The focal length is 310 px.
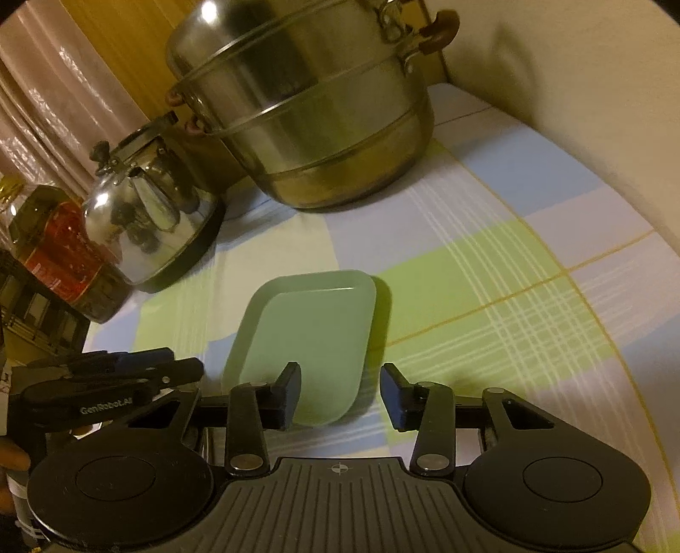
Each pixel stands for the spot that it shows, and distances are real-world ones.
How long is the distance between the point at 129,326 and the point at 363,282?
0.41 metres

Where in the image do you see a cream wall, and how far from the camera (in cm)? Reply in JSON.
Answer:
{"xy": [573, 106], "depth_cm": 21.8}

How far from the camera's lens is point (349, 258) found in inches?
12.43

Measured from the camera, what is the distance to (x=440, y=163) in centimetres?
33.8

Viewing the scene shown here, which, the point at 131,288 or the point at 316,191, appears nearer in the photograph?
the point at 316,191

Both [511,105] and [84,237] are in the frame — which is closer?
[511,105]

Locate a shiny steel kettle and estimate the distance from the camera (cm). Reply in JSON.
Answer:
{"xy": [153, 221], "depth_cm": 37.5}

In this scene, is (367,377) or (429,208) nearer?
(367,377)

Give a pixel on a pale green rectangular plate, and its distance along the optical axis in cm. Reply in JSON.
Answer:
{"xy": [306, 340], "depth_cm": 27.7}

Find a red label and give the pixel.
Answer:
(55, 251)

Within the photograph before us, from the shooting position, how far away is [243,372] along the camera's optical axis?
0.29 metres

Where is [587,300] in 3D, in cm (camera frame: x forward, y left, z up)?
(18.5, -18.8, -0.5)

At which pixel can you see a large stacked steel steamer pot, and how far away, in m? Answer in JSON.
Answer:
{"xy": [306, 111], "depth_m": 0.263}

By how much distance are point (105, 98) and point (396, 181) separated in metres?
1.45

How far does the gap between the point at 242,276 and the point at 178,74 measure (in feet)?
0.87

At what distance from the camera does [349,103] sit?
10.29 inches

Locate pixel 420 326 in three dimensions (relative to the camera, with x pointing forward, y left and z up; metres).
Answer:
(0.241, -0.065, -0.025)

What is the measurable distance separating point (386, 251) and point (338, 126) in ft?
0.43

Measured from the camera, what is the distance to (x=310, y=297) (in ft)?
1.00

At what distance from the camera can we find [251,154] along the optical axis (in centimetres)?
32.2

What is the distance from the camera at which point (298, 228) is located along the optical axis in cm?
38.2

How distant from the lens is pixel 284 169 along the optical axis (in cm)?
31.9
